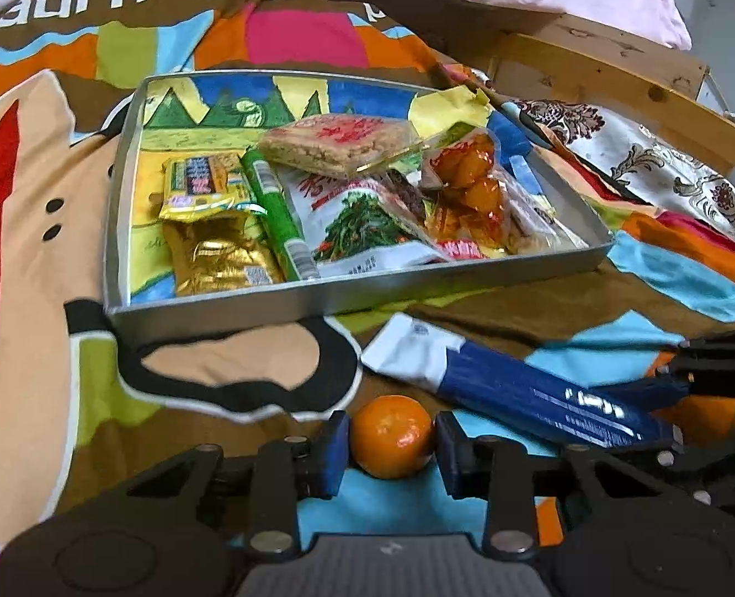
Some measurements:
- deeper of pixel (385, 292) and pixel (208, 158): pixel (208, 158)
- depth reading for pixel (90, 356): 148 mm
- distance from camera to pixel (493, 382): 172 mm
